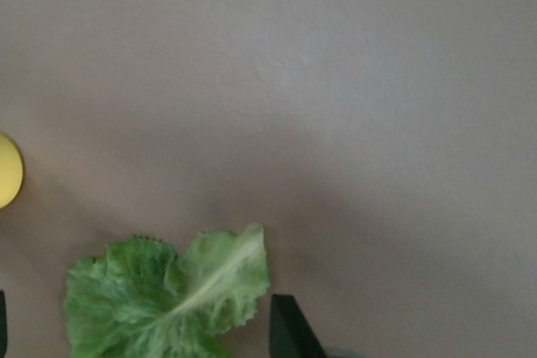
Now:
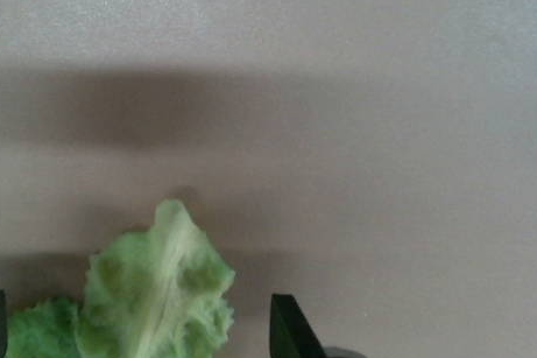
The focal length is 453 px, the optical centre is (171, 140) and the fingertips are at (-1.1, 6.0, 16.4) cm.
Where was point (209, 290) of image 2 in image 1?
[250, 286]
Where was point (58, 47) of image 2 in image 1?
[246, 116]
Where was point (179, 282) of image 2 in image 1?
[238, 270]
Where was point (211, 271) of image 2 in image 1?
[258, 275]
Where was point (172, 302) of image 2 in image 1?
[228, 278]
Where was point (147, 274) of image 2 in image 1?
[223, 257]
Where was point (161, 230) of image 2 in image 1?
[244, 237]
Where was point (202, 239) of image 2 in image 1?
[263, 254]
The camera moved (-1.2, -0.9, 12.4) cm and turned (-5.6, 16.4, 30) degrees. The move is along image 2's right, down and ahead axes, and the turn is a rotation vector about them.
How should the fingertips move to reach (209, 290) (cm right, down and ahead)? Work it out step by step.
Same point in image 1: (250, 286)
Lens distortion: small
Corrected for the turn = (250, 286) rotated by (5.6, -16.4, -30) degrees = (173, 213)
Shift in y = 213 - 290 = -77 px
Pixels from centre = 213 - 140 = 73 px
Depth = (focal length * move down - pixels from centre * move ahead) / shift = (453 * (-0.9) - 73 * 12.4) / (-77) = (-407.7 - 905.2) / (-77) = -1312.9 / (-77) = 17.1 cm
Right of the camera = (x - centre x) * depth / focal length = (209 - 171) * 17.1 / 453 = 1.4 cm
Down from the camera = (y - centre y) * depth / focal length = (290 - 140) * 17.1 / 453 = 5.7 cm
Offset = (right, down, depth) - fingertips = (1.4, 5.7, 17.1) - (-1.1, 6.0, 16.4) = (2.5, -0.3, 0.7) cm
Between the fingers? maybe
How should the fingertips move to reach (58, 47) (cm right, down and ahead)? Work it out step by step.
Same point in image 1: (246, 116)
Lens distortion: small, but the point shifts too little to triangulate reliably
Depth by eye: about 16.7 cm
Right of the camera = (x - centre x) * depth / focal length = (58 - 171) * 16.7 / 453 = -4.2 cm
Down from the camera = (y - centre y) * depth / focal length = (47 - 140) * 16.7 / 453 = -3.4 cm
Offset = (right, down, depth) - fingertips = (-4.2, -3.4, 16.7) - (-1.1, 6.0, 16.4) = (-3.1, -9.4, 0.3) cm
Between the fingers? no
